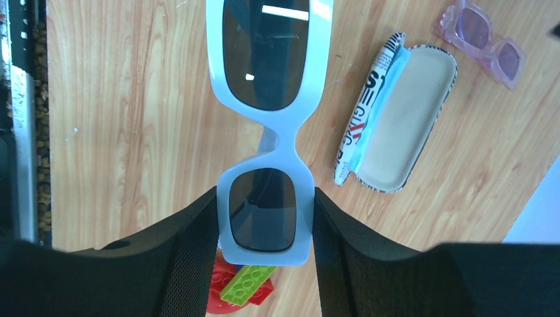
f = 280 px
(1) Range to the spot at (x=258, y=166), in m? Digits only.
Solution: 0.121
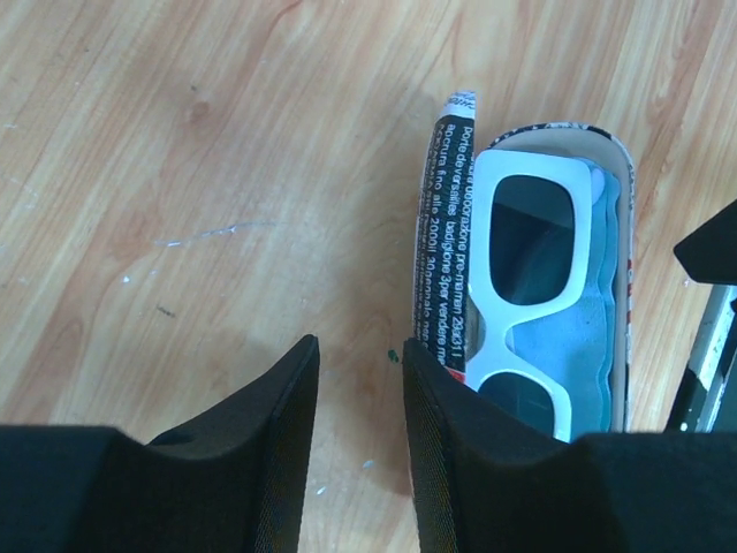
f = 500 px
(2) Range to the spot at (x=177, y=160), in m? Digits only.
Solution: 0.173
